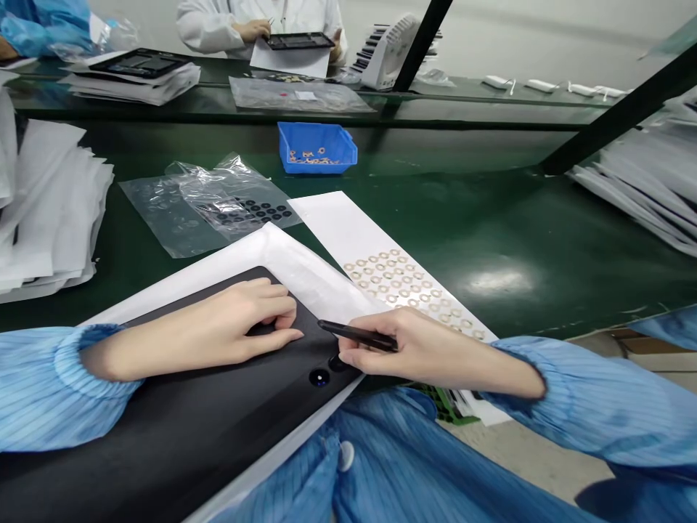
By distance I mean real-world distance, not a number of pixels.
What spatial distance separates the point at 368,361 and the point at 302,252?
14.1cm

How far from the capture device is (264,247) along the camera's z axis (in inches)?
9.12

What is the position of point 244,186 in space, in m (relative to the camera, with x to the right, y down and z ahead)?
(-0.163, -0.157, 0.327)

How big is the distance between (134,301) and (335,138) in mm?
482

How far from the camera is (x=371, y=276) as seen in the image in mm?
286

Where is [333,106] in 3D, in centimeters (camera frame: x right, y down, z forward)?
(-4.9, -62.5, 68.4)

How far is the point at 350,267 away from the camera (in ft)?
0.934

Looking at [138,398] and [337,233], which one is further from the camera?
[337,233]

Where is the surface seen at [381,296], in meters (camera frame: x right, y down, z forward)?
(0.034, 0.053, 0.272)

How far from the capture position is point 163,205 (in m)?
0.262

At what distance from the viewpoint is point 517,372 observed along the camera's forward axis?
159 mm

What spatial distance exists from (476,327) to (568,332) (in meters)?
0.113

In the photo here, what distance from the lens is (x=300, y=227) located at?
12.05 inches

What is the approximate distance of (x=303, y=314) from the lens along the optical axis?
202 mm

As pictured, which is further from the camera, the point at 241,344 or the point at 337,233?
the point at 337,233

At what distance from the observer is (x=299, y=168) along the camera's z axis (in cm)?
38.9

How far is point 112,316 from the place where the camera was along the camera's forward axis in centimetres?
15.1

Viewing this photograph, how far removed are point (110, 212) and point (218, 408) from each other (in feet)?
1.056

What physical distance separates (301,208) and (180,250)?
0.183 m

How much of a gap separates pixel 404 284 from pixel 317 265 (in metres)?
0.119
